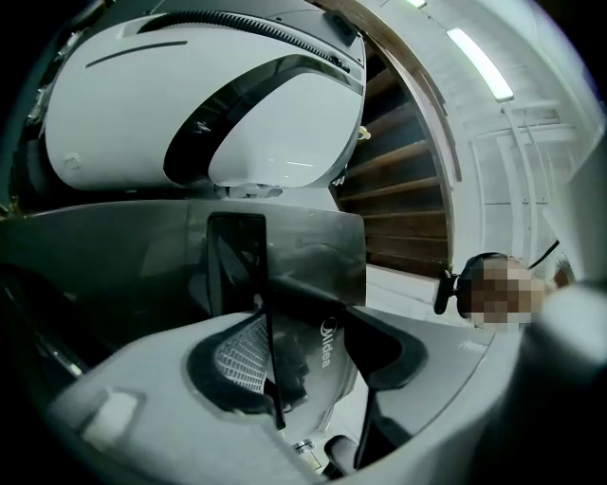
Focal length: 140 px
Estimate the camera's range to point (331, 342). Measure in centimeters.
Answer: That's 10.6 centimeters.
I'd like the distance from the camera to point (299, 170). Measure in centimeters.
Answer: Point (299, 170) sits about 37.5 centimeters away.
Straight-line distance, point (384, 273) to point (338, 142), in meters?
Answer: My estimate is 1.755 meters.
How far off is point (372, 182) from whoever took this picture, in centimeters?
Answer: That's 130.4 centimeters.
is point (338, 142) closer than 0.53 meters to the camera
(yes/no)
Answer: Yes.
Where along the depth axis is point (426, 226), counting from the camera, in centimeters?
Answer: About 110.3 centimeters from the camera.
